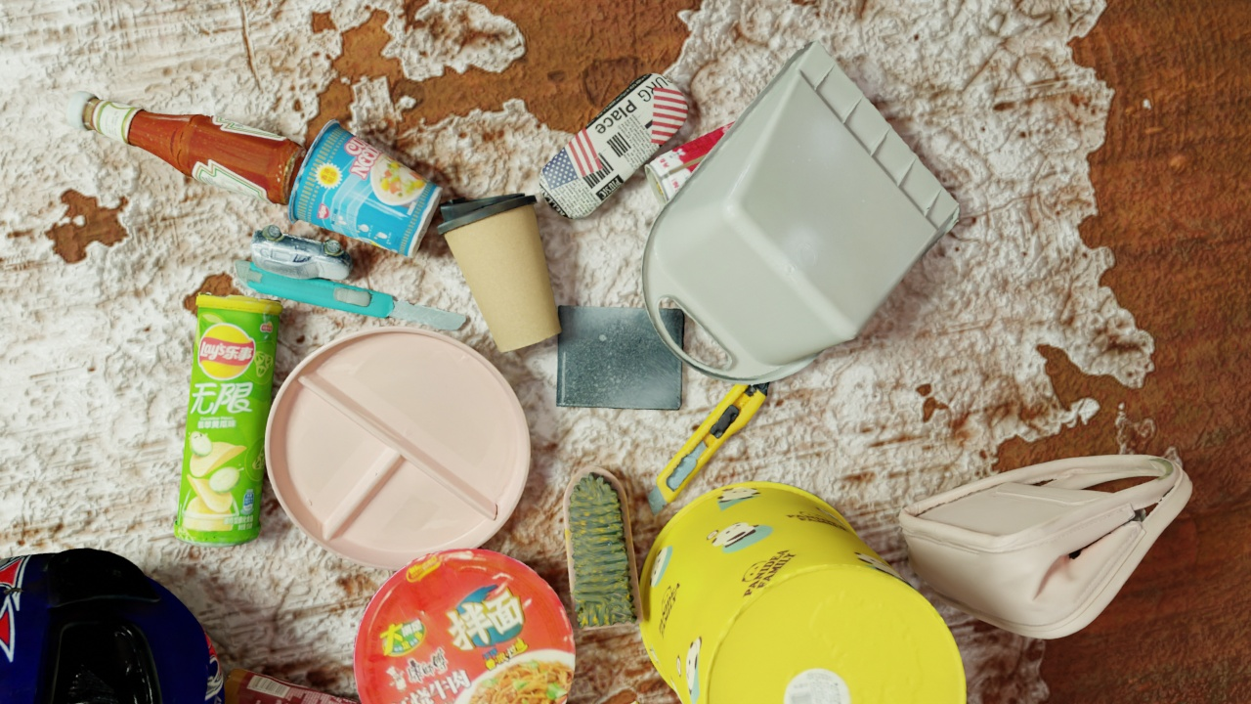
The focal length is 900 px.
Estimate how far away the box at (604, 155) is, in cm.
83.8
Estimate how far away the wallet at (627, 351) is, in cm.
84.4
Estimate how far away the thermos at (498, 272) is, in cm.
80.7
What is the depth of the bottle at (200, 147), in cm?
80.4
